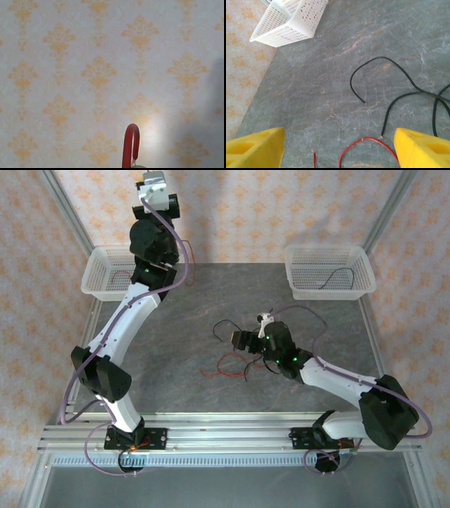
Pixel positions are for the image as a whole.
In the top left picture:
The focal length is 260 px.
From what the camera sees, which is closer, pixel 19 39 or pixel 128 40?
pixel 128 40

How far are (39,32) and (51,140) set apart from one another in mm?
189

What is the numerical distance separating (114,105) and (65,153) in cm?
11.9

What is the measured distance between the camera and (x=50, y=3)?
1.520 ft

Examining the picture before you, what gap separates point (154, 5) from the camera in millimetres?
408

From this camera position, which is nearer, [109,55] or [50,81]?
[109,55]

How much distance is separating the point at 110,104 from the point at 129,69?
6.5cm

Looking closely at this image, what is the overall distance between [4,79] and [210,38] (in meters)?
0.361

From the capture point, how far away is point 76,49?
17.57 inches

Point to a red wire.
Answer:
[130,141]

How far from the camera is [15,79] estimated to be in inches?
18.86

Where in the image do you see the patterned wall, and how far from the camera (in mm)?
(50,25), 463 mm

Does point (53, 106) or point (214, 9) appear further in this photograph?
point (53, 106)

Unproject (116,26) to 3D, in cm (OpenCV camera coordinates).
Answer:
(0.7, -9.2, 42.7)

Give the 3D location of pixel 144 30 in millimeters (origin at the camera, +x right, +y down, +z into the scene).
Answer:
(51, -84, 412)

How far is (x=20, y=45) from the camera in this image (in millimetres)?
479

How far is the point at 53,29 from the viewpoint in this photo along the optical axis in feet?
1.510

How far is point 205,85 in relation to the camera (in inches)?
15.01

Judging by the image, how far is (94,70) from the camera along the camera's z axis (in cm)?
43.5
